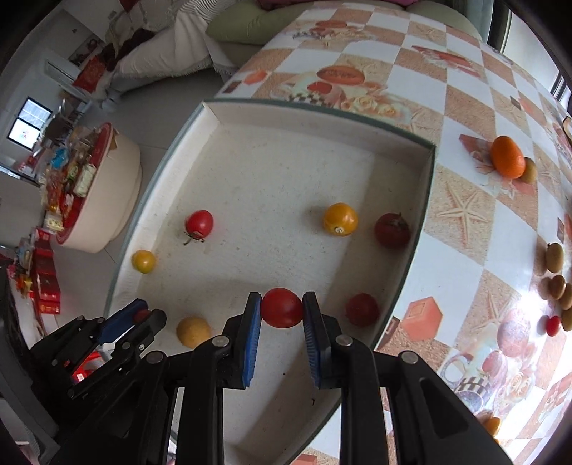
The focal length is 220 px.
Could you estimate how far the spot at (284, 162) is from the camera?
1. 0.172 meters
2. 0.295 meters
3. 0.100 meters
1
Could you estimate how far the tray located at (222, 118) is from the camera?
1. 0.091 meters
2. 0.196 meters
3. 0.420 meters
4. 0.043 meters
2
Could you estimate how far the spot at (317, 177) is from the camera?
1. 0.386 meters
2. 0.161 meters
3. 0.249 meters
2
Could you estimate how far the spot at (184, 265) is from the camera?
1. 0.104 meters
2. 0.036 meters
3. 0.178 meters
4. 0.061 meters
3
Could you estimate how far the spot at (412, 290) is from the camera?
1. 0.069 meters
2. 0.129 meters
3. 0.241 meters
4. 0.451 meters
2
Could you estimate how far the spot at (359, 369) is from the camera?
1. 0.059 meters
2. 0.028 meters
1
